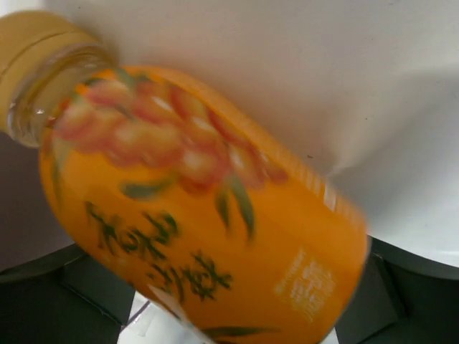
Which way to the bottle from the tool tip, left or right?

Left.

